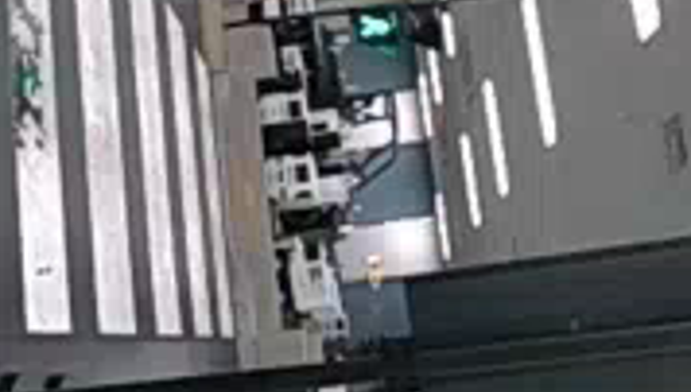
Input: How far into the scene is point (180, 339), counting from the camera? I need it in metres. Roughly is fine. Use a full sentence.
Output: Along the camera's viewing axis, point (180, 339) is 4.7 meters out.
Input: Compute the depth of point (130, 172) in camera coordinates. I need it in metres. Roughly is fine. Use a full sentence.
Output: The image puts point (130, 172) at a depth of 4.0 meters.
Input: Along the viewing direction, how far away is point (36, 281)? I need it in metres. Roughly is fine. Use a full sentence.
Output: The distance from the camera to point (36, 281) comes out to 2.7 meters.
Input: For point (153, 196) and point (471, 331), whose distance to the camera is larger? Use a full sentence.
Output: Given point (153, 196) and point (471, 331), the farther one from the lens is point (153, 196).
Input: Could you check if point (689, 141) is closer to the camera than 9 meters?
Output: Yes.
Input: Compute the depth of point (502, 300) in camera coordinates. I need it in metres. Roughly is fine. Use a full sentence.
Output: In camera coordinates, point (502, 300) has a depth of 1.8 meters.
Input: How far is it from point (471, 331) over to point (502, 300)? I need it in metres. Roughly is fine. Use a full sentence.
Output: In the real scene, point (471, 331) and point (502, 300) are separated by 0.1 meters, point to point.
